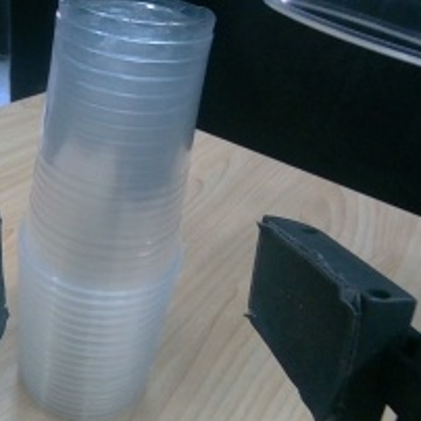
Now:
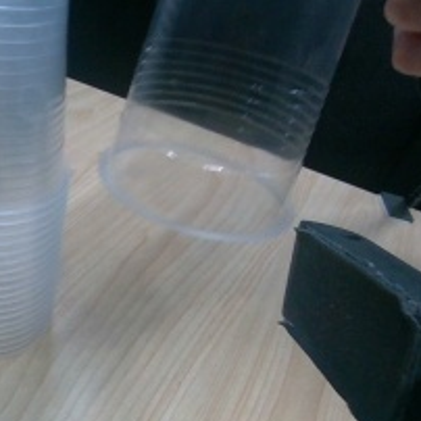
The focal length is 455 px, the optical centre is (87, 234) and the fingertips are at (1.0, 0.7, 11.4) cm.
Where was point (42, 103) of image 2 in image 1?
[167, 164]
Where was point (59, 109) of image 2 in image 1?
[183, 169]
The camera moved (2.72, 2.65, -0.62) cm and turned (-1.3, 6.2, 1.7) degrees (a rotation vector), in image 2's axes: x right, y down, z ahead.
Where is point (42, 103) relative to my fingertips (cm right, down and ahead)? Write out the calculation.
Match in image 1: (167, 164)
Lens distortion: small
With the camera's turn undone = (167, 164) rotated by (1.3, -6.2, -1.7) degrees = (115, 153)
Parallax in x = 115 - 42 = 73 px
Pixels from centre = 115 - 87 = 28 px
Depth = (focal length * move right - pixels from centre * move ahead) / parallax = (455 * 2.72 - 28 * (-0.62)) / 73 = (1237.6 - (-17.36)) / 73 = 1254.96 / 73 = 17.2 cm
Right of the camera = (x - centre x) * depth / focal length = (42 - 87) * 17.2 / 455 = -1.7 cm
Down from the camera = (y - centre y) * depth / focal length = (103 - 234) * 17.2 / 455 = -5.0 cm
Offset = (right, down, depth) - fingertips = (-1.7, -5.0, 17.2) - (1.0, 0.7, 11.4) = (-2.7, -5.7, 5.8) cm
Would closing now pinch that exact spot? no
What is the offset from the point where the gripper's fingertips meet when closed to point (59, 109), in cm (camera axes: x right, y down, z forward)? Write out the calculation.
Match in image 1: (183, 169)
Lens distortion: small
With the camera's turn undone = (183, 169) rotated by (1.3, -6.2, -1.7) degrees = (131, 158)
Parallax in x = 131 - 59 = 72 px
Pixels from centre = 131 - 87 = 44 px
Depth = (focal length * move right - pixels from centre * move ahead) / parallax = (455 * 2.72 - 44 * (-0.62)) / 72 = (1237.6 - (-27.28)) / 72 = 1264.88 / 72 = 17.6 cm
Right of the camera = (x - centre x) * depth / focal length = (59 - 87) * 17.6 / 455 = -1.1 cm
Down from the camera = (y - centre y) * depth / focal length = (109 - 234) * 17.6 / 455 = -4.8 cm
Offset = (right, down, depth) - fingertips = (-1.1, -4.8, 17.6) - (1.0, 0.7, 11.4) = (-2.1, -5.5, 6.2) cm
Would closing now pinch that exact spot? no
